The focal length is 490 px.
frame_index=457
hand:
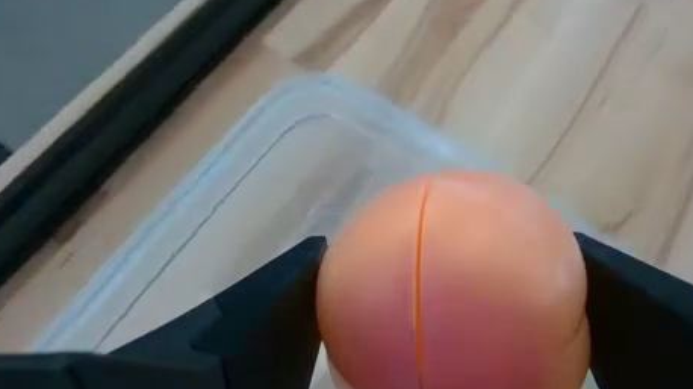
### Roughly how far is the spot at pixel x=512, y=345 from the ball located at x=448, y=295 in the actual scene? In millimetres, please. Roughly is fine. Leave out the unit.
12

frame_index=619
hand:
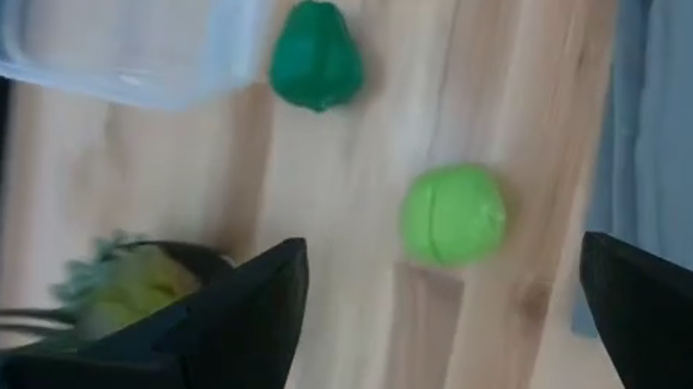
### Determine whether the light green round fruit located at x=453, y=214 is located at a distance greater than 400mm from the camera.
no

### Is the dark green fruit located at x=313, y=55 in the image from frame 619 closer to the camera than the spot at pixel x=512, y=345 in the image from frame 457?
no

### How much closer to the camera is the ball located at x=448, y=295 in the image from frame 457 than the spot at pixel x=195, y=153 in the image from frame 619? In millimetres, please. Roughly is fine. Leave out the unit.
252

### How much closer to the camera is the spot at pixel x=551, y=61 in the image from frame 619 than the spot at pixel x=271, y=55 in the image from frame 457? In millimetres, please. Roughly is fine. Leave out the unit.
38

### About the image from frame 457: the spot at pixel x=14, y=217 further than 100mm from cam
yes

